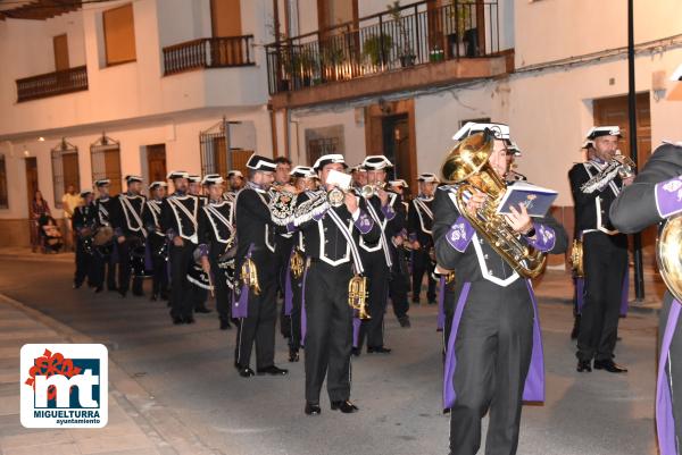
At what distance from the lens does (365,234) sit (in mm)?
7801

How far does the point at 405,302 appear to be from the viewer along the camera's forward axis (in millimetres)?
12664

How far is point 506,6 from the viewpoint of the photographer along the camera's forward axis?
19109mm

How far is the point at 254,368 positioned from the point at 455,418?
493cm

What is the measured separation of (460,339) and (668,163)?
1.69 m

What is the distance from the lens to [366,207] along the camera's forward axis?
8.89 m

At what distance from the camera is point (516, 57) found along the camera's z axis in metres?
18.7

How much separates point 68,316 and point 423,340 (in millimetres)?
6338

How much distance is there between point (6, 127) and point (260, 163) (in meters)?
28.7

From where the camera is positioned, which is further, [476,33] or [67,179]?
[67,179]

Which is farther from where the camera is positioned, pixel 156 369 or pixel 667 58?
pixel 667 58

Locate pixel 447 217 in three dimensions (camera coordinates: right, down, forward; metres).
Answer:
(0.60, -0.06, 5.84)

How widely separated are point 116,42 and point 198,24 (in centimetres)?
424

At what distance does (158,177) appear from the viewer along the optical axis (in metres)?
30.8

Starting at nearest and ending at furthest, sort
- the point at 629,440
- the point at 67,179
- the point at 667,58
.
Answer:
the point at 629,440, the point at 667,58, the point at 67,179

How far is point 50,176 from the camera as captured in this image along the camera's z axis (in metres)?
35.5

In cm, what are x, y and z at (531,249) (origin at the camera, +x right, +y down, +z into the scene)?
(105, 12, 572)

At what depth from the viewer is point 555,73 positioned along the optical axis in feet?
58.7

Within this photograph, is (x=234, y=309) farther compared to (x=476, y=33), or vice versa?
(x=476, y=33)

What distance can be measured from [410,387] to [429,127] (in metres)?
13.0

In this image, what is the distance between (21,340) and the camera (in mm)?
12031

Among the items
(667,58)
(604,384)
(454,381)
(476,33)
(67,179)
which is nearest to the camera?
(454,381)

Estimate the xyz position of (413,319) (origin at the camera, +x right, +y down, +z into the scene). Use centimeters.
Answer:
(92, 118, 1332)
